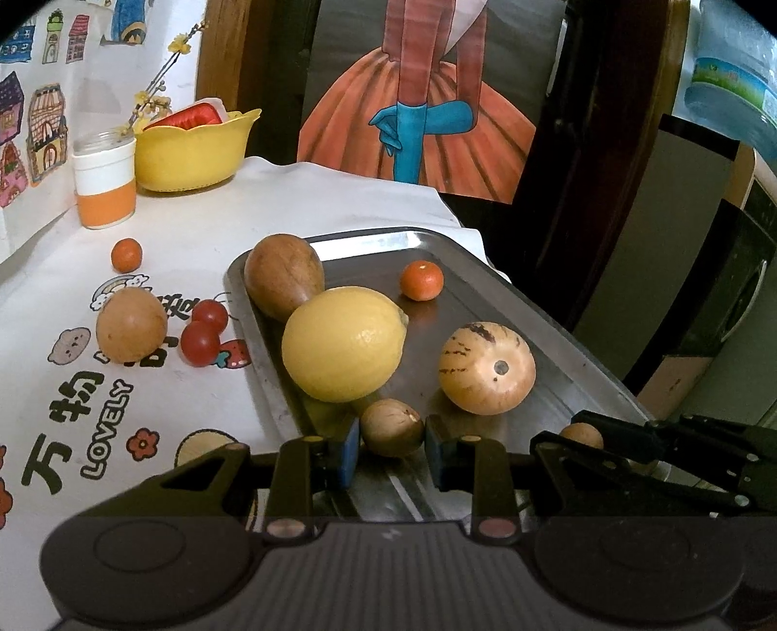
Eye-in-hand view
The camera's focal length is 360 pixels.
Question: i need the depth for the tray
No need to be exact.
Answer: 154 mm.

Question: I'm about to grab the small orange at 422,279. How wide is it? No need to be exact.
Answer: 32 mm.

Question: Say the depth of the small orange at 422,279. No need to be exact.
Answer: 259 mm.

